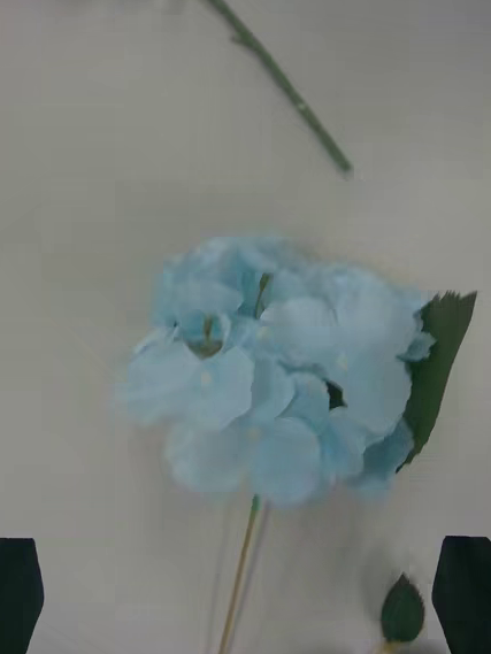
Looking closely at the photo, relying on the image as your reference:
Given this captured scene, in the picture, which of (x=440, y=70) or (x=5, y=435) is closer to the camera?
(x=5, y=435)

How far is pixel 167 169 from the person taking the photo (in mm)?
280

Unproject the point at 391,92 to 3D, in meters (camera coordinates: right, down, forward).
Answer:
(0.101, -0.163, 0.312)

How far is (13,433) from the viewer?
25.5 centimetres

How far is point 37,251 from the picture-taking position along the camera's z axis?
0.26 m

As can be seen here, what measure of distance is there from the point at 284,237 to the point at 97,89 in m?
0.15

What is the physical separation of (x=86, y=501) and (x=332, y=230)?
0.23 m

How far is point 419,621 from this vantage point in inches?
10.87

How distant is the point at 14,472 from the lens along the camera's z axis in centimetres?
25.4

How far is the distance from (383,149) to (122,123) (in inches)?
6.82

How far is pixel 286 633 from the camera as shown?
0.28 metres

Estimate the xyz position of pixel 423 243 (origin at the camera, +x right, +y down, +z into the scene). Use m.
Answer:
(0.122, -0.058, 0.309)

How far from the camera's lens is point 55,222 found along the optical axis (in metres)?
0.27

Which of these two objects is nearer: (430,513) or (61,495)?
(61,495)

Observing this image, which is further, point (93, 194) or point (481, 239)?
point (481, 239)

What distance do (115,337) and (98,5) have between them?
21.0 centimetres

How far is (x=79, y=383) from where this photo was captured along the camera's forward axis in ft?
0.86

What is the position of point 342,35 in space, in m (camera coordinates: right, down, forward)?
(0.066, -0.201, 0.308)

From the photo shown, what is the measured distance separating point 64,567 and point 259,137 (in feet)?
0.94

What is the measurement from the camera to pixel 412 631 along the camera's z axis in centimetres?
27.6

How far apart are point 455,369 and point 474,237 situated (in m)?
0.09
